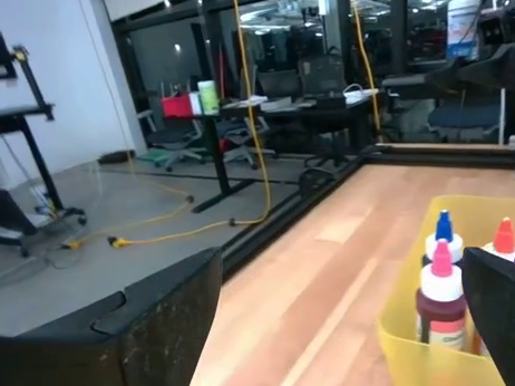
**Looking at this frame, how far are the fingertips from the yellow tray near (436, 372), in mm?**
176 mm

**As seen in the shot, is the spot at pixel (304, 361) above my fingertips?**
no

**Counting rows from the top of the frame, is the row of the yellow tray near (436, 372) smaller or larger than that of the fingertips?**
larger

